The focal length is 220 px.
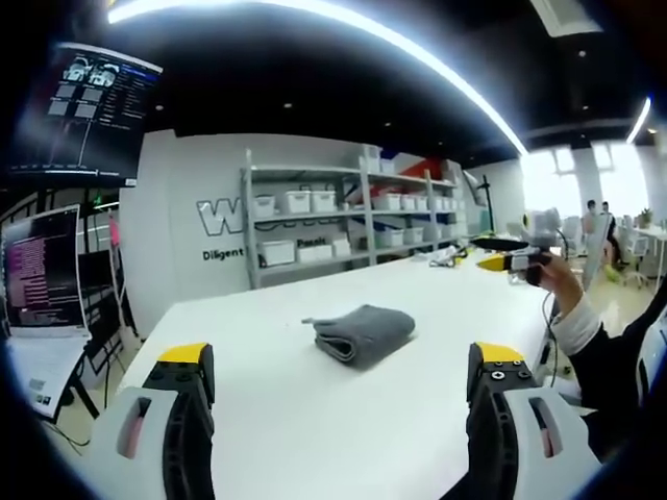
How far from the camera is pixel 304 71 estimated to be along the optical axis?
1.791m

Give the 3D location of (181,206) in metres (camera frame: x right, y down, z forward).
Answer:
(-1.894, -0.523, 2.178)

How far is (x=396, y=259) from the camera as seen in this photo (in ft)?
12.226

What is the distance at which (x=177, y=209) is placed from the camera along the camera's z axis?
2147 millimetres

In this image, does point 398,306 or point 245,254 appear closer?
point 398,306

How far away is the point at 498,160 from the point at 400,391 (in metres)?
6.615

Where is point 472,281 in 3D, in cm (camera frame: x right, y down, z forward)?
(57.4, 13.6, 81.0)

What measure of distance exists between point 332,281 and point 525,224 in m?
0.988

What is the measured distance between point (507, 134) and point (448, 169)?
1940 millimetres

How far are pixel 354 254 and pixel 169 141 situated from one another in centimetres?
285.1

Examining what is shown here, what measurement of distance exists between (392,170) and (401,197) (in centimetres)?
45.1

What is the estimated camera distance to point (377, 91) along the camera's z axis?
2.283 metres

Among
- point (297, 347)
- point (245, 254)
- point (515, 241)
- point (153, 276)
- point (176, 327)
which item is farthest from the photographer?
point (245, 254)

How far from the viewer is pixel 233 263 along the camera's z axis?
101.21 inches

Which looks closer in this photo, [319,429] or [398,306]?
[319,429]

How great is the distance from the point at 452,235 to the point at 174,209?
489.3 cm

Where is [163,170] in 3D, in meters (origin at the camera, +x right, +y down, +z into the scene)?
(-2.051, -0.934, 1.878)

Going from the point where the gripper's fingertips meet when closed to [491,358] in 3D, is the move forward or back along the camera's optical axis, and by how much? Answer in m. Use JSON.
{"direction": "back", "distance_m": 0.045}

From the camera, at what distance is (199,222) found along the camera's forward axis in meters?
2.320

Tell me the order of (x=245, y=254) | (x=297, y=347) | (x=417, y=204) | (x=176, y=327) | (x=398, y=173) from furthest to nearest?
(x=398, y=173)
(x=417, y=204)
(x=245, y=254)
(x=176, y=327)
(x=297, y=347)

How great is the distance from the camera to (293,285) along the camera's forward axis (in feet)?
3.887

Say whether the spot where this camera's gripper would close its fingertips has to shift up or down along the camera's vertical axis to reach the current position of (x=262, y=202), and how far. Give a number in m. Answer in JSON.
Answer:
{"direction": "up", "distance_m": 0.571}

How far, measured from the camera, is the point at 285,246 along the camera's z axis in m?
2.564

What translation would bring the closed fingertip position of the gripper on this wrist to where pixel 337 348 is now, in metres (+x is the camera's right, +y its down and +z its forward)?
(0.002, 0.148, 0.292)

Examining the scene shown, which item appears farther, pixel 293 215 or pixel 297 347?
pixel 293 215

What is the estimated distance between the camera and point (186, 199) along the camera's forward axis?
2.207 m

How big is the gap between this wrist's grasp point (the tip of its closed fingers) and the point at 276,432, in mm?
237
